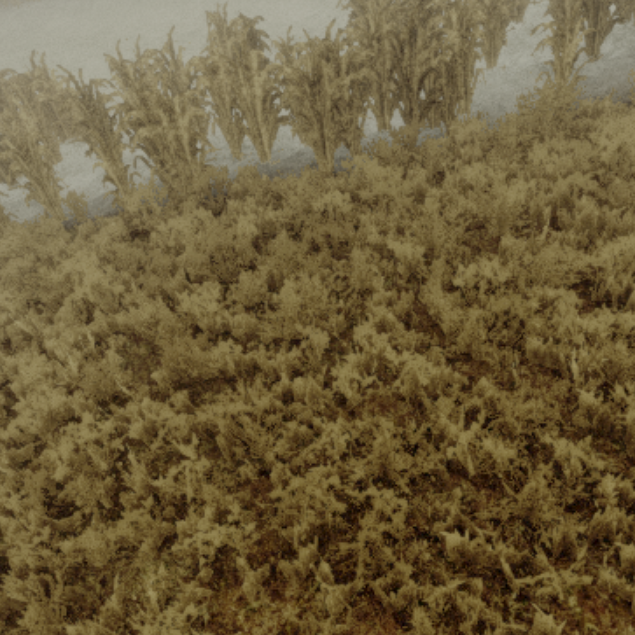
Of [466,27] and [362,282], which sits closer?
[362,282]

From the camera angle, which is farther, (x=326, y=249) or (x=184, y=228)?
(x=184, y=228)

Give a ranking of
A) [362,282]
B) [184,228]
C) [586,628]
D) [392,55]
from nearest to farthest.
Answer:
[586,628] < [362,282] < [184,228] < [392,55]

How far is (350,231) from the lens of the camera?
6.88 meters

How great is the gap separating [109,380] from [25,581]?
213 cm

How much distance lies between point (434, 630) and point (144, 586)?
2.16 m

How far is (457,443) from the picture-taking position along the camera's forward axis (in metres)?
4.35

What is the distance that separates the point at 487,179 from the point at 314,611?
205 inches

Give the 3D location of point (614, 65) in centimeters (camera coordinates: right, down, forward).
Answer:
(480, -412, 936)

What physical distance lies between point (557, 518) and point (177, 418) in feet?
10.4

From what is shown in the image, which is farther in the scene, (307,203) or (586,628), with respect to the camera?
(307,203)

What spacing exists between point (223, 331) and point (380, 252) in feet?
7.04

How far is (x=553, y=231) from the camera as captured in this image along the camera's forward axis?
6.40 metres

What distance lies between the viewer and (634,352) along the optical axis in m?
5.00

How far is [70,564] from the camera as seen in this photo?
15.3 feet

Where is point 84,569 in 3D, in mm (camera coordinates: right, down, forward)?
(-1982, 2123, 4681)

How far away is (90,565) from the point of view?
184 inches

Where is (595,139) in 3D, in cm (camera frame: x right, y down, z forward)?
(342, -223, 715)

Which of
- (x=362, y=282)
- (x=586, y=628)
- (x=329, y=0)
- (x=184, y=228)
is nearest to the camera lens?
(x=586, y=628)

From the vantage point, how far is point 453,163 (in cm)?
753

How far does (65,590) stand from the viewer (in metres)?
4.44

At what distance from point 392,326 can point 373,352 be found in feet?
1.64

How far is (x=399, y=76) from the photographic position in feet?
26.8
